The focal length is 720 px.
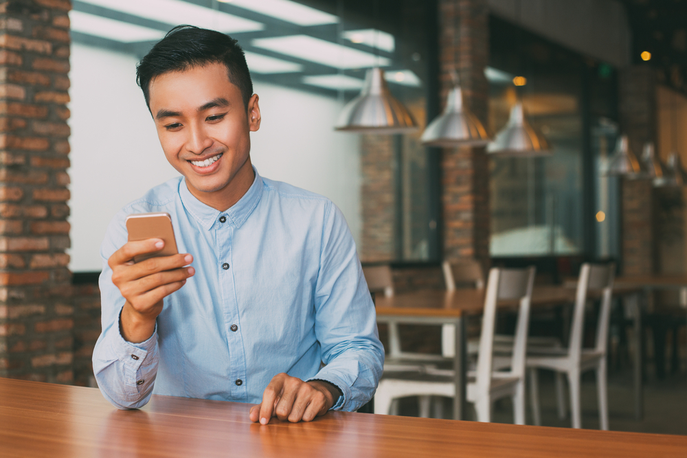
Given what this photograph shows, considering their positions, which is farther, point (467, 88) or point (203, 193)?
point (467, 88)

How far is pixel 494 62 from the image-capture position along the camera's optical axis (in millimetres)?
6691

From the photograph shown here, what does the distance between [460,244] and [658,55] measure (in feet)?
17.1

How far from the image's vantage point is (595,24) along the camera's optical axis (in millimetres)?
8570

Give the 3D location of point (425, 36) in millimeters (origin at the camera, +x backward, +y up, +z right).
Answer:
(-5949, 1592, 677)

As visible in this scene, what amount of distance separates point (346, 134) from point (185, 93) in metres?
3.98

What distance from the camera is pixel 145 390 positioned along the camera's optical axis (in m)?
1.17

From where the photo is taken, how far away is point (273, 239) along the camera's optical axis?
1.40 meters

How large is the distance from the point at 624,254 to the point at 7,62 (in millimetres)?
8210

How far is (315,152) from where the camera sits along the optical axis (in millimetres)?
4902

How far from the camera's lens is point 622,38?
30.5ft

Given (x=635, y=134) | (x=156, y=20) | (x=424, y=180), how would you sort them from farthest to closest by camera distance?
(x=635, y=134) > (x=424, y=180) > (x=156, y=20)

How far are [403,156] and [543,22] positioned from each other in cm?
268

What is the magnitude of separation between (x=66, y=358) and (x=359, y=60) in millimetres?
3170

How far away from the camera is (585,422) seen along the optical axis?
4484 millimetres

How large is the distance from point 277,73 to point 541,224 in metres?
4.04

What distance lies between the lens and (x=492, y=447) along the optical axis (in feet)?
2.86

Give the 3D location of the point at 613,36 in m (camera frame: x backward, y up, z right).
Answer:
(-9.05, 2.41, 3.39)

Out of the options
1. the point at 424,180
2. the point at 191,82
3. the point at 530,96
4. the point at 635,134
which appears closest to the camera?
the point at 191,82

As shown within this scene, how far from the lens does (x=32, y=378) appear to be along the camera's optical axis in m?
2.91

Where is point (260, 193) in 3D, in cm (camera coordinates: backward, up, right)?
(-144, 7, -17)

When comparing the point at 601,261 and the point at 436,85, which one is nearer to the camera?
the point at 436,85

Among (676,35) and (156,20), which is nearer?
(156,20)
